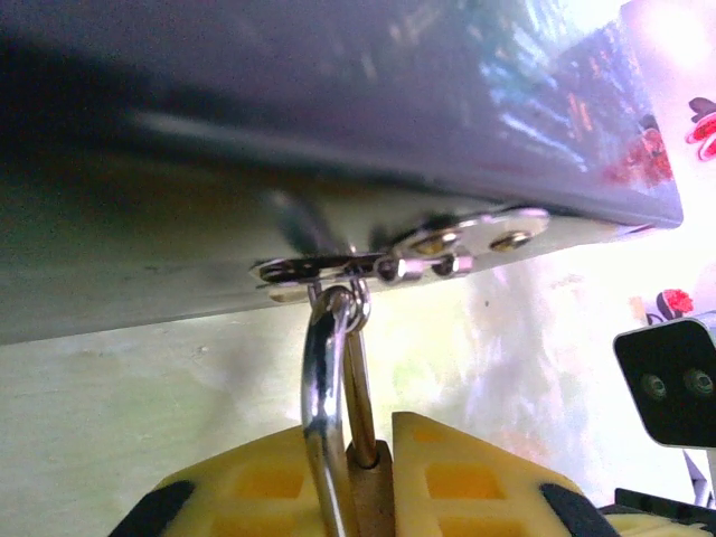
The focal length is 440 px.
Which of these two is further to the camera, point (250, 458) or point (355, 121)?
point (250, 458)

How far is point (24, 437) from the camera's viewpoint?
7.5 centimetres

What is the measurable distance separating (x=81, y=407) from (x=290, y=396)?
4.9 cm

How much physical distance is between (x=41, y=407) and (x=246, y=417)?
0.140 feet

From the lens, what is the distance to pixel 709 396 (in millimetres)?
140

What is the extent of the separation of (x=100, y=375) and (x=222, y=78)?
78 millimetres

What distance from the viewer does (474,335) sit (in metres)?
0.19

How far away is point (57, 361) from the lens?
3.20 inches

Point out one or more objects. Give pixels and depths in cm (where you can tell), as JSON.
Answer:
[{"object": "brass padlock", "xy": [379, 497], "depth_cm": 7.2}, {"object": "hasp", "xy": [392, 267]}]

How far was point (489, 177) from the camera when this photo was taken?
4.6 centimetres

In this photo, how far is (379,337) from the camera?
0.15 metres

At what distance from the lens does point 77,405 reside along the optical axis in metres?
0.08

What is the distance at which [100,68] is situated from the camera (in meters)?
0.03

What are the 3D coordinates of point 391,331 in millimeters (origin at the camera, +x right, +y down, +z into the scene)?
(11, 22, 153)

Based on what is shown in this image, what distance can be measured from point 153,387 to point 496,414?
0.486 ft

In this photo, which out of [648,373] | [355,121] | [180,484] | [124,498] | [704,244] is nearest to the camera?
[355,121]

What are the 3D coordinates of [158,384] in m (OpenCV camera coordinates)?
(-0.043, 0.025, 0.093)

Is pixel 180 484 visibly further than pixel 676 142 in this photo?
No
